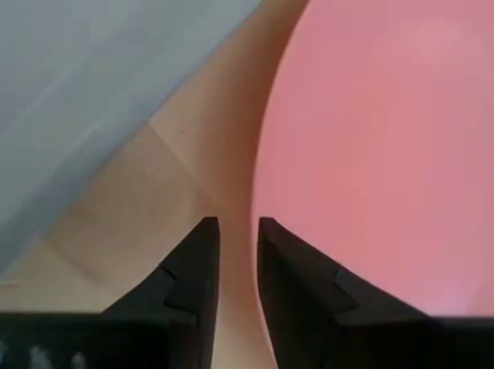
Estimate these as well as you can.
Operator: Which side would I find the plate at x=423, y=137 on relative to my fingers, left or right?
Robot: right
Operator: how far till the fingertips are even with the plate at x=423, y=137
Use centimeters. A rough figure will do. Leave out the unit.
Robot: 6
